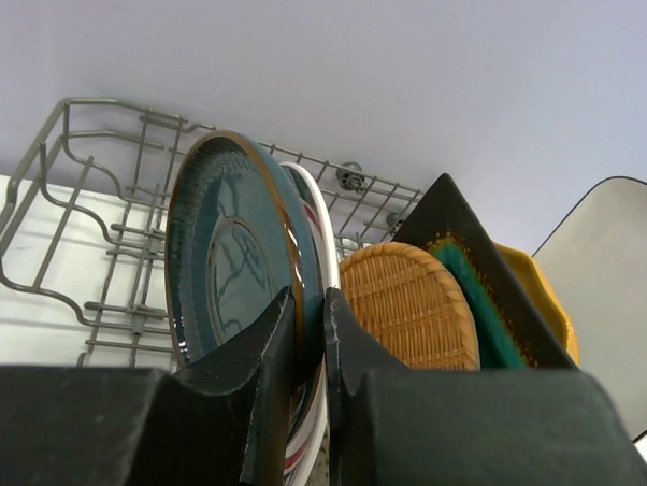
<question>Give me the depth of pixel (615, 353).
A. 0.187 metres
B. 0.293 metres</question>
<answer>B</answer>
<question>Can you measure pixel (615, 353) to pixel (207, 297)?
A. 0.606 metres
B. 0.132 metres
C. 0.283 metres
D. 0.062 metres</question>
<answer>C</answer>
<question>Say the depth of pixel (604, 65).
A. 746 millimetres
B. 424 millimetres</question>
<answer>B</answer>
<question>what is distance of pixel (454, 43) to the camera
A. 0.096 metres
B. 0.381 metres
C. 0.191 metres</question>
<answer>B</answer>
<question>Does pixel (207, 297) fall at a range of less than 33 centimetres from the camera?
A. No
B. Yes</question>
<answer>B</answer>
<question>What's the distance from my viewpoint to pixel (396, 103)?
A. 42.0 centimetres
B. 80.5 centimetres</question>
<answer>A</answer>
